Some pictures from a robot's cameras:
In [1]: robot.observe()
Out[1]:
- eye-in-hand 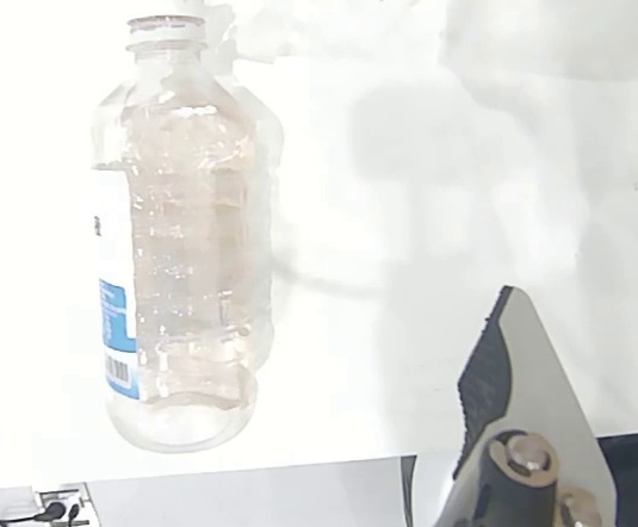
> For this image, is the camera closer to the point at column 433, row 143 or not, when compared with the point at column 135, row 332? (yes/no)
no
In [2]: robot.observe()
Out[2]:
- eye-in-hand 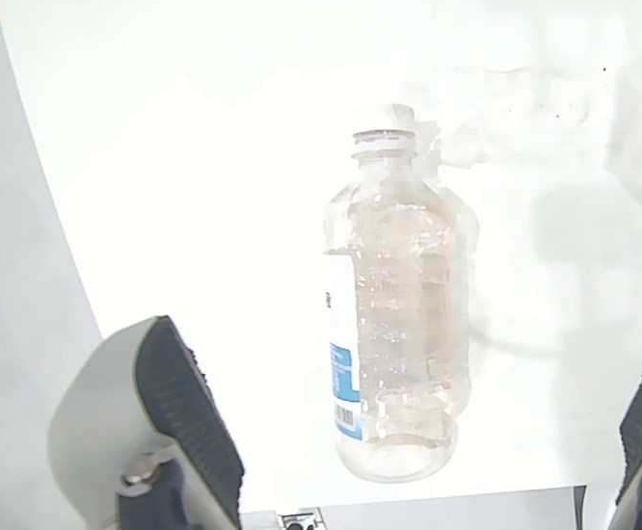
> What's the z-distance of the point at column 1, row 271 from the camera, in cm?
126.1 centimeters
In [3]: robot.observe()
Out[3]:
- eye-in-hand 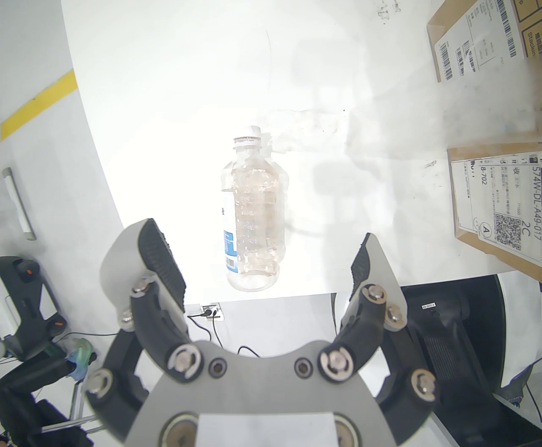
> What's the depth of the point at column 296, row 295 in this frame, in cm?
29.5 centimeters
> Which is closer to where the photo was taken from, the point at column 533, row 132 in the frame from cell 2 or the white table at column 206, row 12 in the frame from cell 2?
the point at column 533, row 132 in the frame from cell 2
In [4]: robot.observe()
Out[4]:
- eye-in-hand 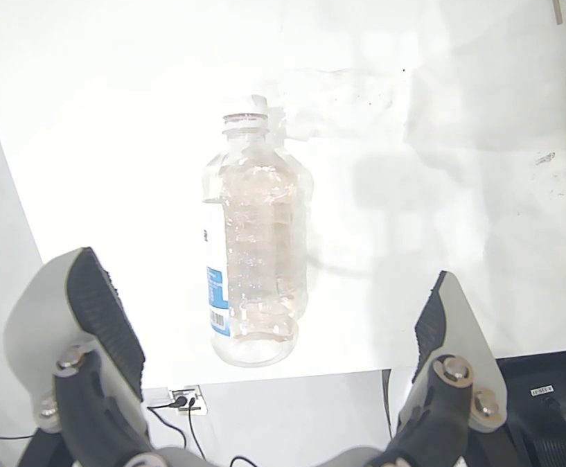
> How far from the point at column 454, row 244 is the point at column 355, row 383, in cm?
79.3 centimeters
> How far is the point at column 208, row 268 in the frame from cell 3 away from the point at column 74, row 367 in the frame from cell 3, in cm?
183.3 centimeters
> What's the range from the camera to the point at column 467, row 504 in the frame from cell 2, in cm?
86.9 centimeters
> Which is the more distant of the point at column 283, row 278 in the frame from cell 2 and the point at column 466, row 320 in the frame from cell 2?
the point at column 283, row 278 in the frame from cell 2
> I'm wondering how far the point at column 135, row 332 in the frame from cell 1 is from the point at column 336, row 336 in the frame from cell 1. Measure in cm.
10.4 centimeters
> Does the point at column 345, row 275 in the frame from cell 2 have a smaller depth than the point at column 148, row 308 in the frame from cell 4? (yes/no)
yes
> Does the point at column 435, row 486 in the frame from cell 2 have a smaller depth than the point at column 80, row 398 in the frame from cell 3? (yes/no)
yes
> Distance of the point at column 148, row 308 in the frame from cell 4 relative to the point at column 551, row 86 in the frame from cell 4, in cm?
35.8 centimeters
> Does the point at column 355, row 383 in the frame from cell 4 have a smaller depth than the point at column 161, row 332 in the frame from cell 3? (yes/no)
no
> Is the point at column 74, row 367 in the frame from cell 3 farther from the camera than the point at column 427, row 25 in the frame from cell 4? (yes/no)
yes
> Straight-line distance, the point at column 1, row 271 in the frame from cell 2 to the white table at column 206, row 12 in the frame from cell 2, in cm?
120.7 centimeters
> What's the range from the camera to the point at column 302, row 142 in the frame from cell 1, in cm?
25.7 centimeters
